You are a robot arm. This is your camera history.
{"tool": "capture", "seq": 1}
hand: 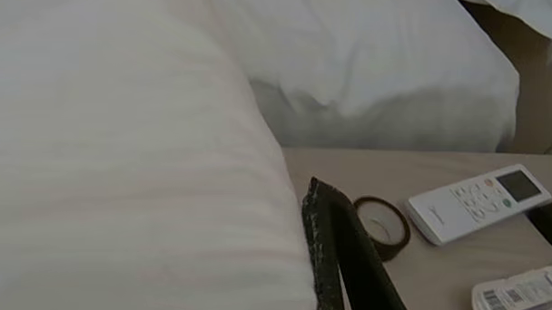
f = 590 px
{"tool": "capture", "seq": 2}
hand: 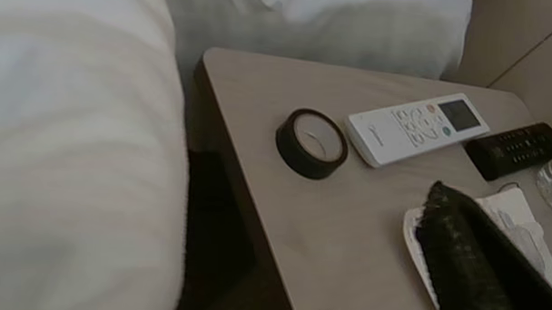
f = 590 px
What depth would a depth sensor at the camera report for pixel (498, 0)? 80.6 cm.
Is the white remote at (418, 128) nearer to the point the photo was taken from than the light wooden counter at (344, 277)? No.
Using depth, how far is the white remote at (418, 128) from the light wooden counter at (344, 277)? 20.1 cm.
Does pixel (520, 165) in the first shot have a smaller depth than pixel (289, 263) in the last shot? No.
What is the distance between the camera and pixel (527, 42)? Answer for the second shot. 78.7 cm.
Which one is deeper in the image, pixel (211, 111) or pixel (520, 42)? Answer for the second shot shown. Pixel (520, 42).
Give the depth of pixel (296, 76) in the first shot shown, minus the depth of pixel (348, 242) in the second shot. 10.4 cm.
